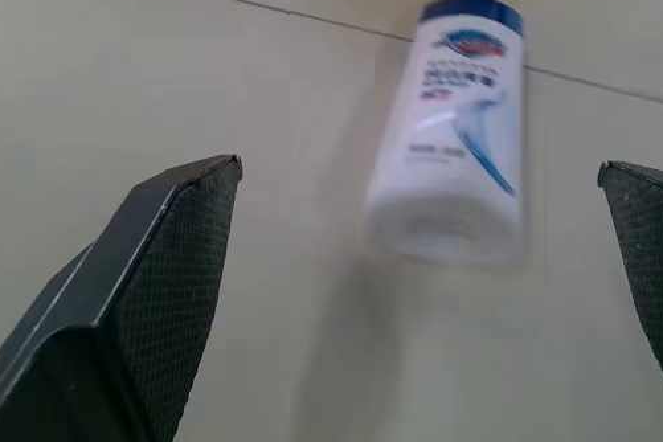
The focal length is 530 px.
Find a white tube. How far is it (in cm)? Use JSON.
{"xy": [451, 142], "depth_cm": 15.8}
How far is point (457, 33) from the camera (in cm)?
20.6
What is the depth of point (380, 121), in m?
0.211
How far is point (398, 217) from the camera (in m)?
0.153
